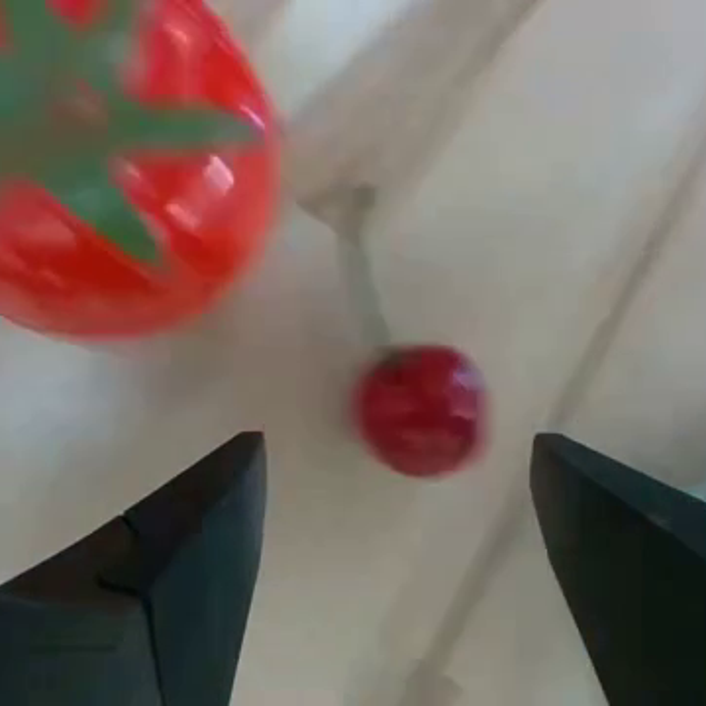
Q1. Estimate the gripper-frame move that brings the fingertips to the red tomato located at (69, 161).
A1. Looks like 4.6cm to the left, 5.0cm up and 1.4cm back.

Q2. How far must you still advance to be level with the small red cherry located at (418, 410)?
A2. Looks like 2.1cm.

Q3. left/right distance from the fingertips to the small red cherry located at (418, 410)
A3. It's 0.2cm to the right.

